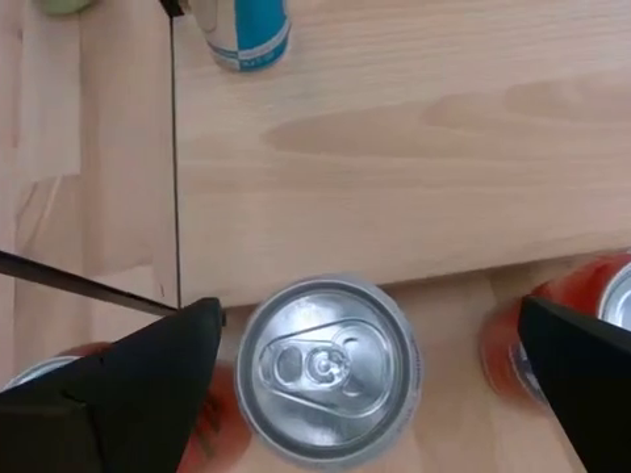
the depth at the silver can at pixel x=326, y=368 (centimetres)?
12.9 cm
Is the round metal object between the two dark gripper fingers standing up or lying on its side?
It is standing upright.
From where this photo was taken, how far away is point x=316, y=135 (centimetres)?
24.6 cm
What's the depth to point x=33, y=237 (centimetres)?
29.0 cm
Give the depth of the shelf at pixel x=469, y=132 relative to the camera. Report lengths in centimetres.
23.8 cm
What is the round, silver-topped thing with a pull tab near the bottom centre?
It is a metal drink can.
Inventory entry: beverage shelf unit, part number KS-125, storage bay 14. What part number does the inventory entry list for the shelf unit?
The part number listed is KS-125.
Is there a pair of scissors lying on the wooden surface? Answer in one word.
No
